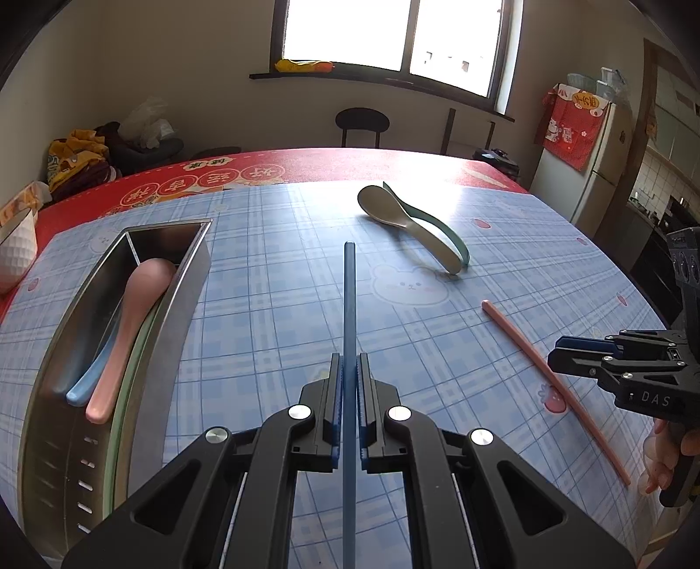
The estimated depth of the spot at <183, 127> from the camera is 85.5 cm.
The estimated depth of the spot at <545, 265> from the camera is 27.4 cm.
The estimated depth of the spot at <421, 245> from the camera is 26.6 cm.
